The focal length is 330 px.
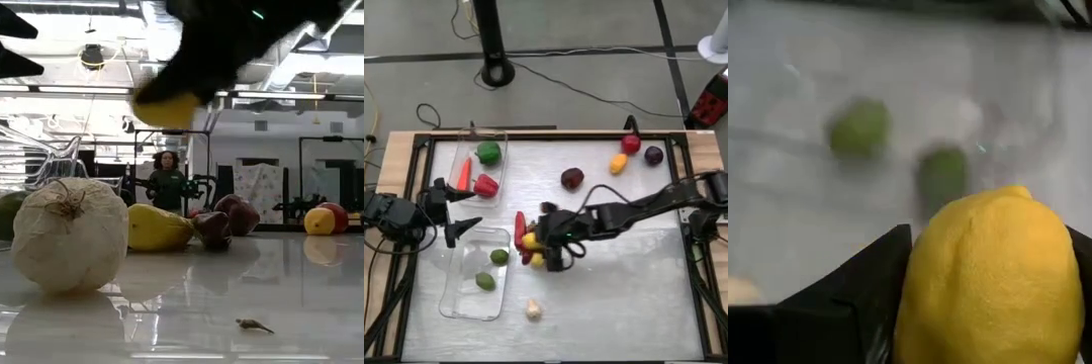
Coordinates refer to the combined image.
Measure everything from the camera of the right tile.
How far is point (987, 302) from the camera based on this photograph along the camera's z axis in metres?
0.068

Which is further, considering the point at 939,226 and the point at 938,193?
the point at 938,193

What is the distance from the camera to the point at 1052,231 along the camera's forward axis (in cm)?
7.8

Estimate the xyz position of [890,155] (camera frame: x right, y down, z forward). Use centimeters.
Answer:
(-1.7, -2.5, 30.8)

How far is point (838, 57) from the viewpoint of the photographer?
39.1cm

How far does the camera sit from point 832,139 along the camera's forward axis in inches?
10.86

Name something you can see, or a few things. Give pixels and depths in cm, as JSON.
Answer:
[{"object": "yellow lemon", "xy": [991, 272], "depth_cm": 7.0}]

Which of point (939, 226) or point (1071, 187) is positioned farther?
point (1071, 187)

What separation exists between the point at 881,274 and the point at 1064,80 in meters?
0.374

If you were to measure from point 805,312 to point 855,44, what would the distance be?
0.409 metres

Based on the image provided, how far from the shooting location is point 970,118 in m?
0.333

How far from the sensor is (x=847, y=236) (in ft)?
0.863

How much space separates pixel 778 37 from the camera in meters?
0.415

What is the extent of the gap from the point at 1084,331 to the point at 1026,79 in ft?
1.124

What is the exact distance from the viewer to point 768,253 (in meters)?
0.257

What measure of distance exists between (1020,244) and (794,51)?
15.64 inches

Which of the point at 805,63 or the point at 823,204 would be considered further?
the point at 805,63

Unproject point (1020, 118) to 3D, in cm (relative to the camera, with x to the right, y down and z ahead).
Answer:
(11.6, -6.6, 33.2)
